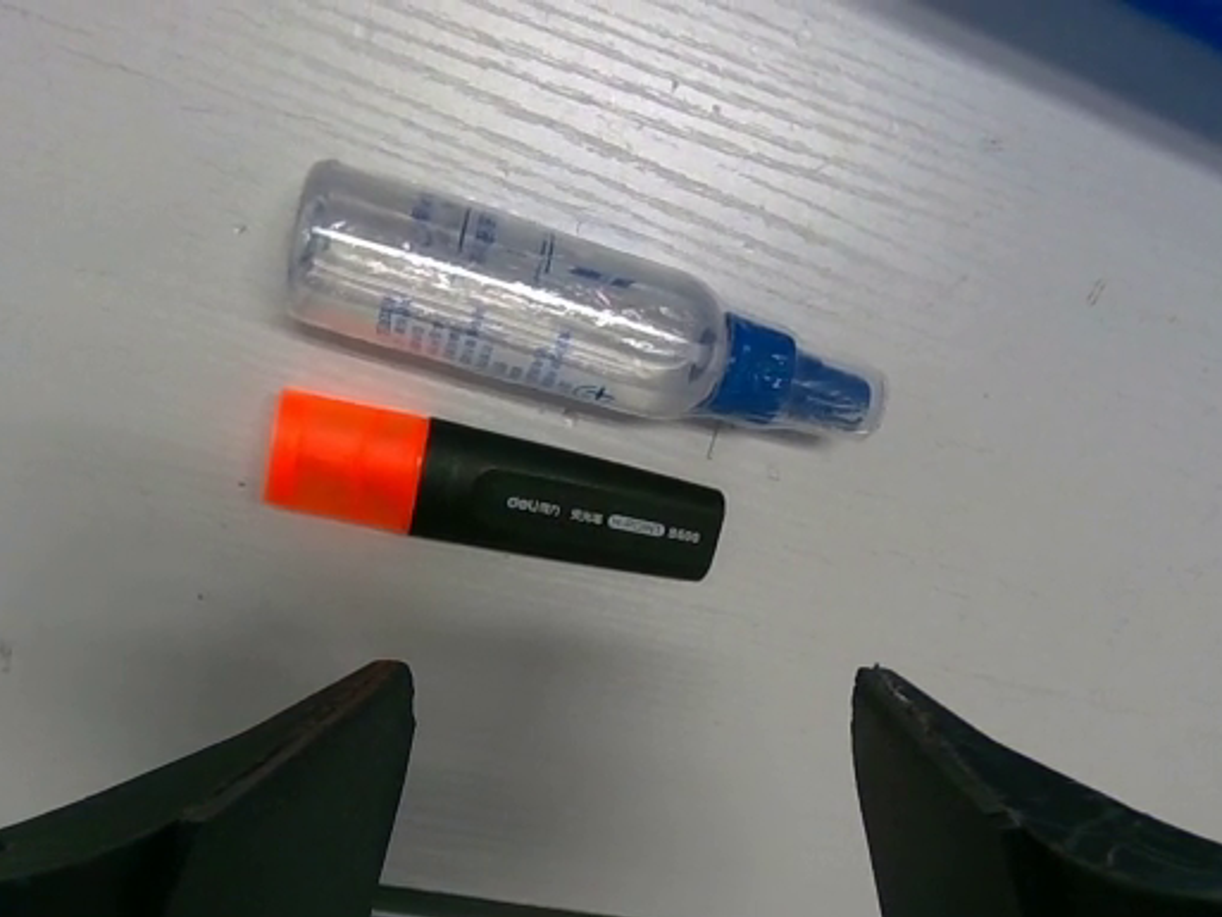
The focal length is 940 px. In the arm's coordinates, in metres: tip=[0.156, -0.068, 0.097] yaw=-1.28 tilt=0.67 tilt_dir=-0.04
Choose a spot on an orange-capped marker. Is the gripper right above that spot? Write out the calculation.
Orange-capped marker: pixel (496, 496)
Where the gripper would land: (556, 567)
Gap right in the picture ≈ -0.014 m
Gap up in the picture ≈ 0.019 m
Picture right, in the arm's axes = (cos(yaw), sin(yaw)) = (cos(-1.28), sin(-1.28)) = (0.287, -0.958)
Picture up, in the arm's axes = (-sin(yaw), cos(yaw)) = (0.958, 0.287)
Move = gap right × picture right + gap up × picture up = -0.014 × (0.287, -0.958) + 0.019 × (0.958, 0.287) = (0.014, 0.019) m
Goal = tip + move = (0.156, -0.068) + (0.014, 0.019) = (0.170, -0.049) m
Length of the move = √(0.014² + 0.019²) = 0.024 m
Lined up (within 0.02 m)? 0.024 ≥ 0.02, so no
